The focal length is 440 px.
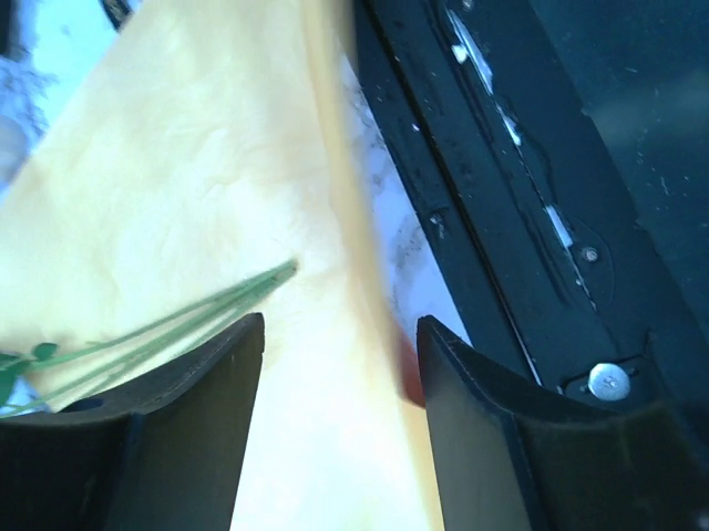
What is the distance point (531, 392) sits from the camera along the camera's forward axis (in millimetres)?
83

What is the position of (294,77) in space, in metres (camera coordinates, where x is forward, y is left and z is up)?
(0.402, 0.059, 0.180)

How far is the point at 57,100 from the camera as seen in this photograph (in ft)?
1.466

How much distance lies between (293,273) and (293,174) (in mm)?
91

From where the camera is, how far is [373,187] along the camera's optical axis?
0.382 m

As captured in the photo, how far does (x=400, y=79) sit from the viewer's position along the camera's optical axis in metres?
0.387

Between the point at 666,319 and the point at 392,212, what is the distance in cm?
23.1

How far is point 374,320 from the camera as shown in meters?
0.374

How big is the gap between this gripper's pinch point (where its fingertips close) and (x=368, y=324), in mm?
228

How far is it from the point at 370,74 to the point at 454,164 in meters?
0.114

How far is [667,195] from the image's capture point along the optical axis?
0.339 meters

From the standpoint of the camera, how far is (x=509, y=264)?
0.358m

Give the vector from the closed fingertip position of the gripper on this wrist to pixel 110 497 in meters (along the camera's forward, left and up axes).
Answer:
(-0.088, 0.029, -0.014)

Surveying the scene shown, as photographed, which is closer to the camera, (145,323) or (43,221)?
(145,323)

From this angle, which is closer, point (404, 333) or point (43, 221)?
point (404, 333)

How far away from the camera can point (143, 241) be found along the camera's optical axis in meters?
0.417

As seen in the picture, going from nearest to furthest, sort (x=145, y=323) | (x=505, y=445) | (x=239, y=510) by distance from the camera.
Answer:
(x=505, y=445)
(x=239, y=510)
(x=145, y=323)

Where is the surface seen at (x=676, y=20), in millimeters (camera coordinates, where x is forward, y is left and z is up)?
(346, -256, 201)

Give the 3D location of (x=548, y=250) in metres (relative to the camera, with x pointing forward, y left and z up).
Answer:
(0.352, -0.156, 0.017)

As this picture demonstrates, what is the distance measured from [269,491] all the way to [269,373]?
103 millimetres

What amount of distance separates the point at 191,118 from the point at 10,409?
0.323 m

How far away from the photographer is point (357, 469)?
367mm

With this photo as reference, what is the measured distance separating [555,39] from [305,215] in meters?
0.260

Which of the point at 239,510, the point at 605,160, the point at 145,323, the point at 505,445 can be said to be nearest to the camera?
the point at 505,445

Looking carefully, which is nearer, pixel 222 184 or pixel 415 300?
pixel 415 300

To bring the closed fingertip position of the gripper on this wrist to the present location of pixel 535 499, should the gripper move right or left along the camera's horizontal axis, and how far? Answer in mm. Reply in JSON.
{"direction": "right", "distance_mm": 31}

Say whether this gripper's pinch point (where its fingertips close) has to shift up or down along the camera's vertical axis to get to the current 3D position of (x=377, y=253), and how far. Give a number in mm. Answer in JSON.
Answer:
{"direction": "up", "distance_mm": 33}
